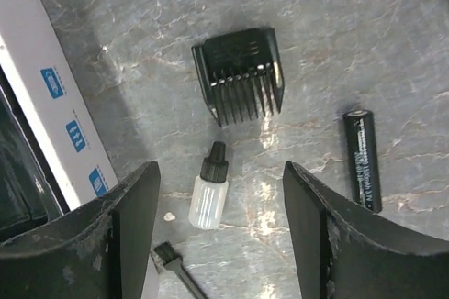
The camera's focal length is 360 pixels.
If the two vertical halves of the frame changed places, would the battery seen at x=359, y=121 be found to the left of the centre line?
yes
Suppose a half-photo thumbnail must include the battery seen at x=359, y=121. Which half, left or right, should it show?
right
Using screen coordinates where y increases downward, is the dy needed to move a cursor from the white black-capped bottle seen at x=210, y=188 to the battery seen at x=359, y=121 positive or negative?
negative
